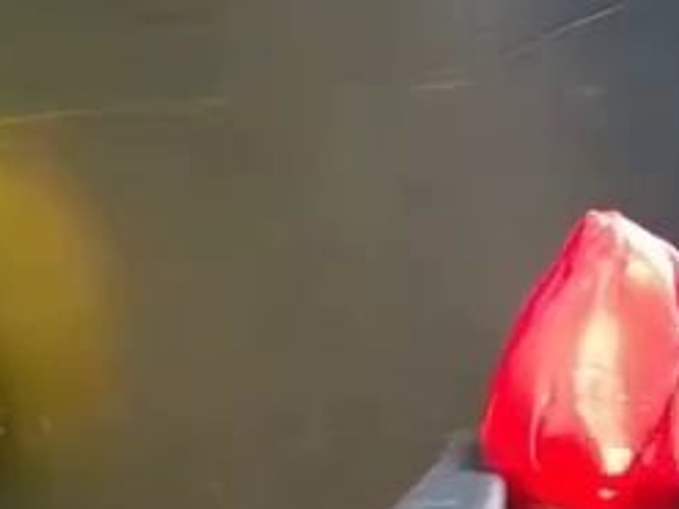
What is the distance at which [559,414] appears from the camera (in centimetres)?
8.7

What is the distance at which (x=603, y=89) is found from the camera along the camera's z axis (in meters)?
0.124

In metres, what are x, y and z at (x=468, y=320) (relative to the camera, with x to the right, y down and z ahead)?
(0.017, 0.009, 0.117)

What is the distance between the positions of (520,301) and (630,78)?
37mm

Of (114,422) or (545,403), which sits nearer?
(545,403)

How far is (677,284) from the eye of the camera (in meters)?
0.092

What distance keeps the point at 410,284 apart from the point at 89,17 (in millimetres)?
67

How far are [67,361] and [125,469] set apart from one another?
0.056ft

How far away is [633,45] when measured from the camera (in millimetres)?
125

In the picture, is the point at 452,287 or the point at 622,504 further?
the point at 452,287

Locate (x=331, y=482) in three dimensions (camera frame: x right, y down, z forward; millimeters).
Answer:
(-1, 29, 113)

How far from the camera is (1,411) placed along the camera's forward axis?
12.7 cm

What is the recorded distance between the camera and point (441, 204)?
0.405ft

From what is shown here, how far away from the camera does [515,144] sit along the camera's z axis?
0.407ft

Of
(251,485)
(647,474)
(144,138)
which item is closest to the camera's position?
(647,474)

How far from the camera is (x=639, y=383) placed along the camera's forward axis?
0.087 metres

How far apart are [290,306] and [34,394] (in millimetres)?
36

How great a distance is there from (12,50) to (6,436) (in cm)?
5.9

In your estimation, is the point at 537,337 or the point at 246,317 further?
the point at 246,317

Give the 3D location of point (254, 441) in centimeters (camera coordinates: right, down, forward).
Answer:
(-1.0, 2.4, 11.8)

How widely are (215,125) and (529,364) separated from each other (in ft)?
0.212

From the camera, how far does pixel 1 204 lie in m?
0.139

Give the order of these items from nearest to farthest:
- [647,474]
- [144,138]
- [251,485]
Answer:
[647,474], [251,485], [144,138]
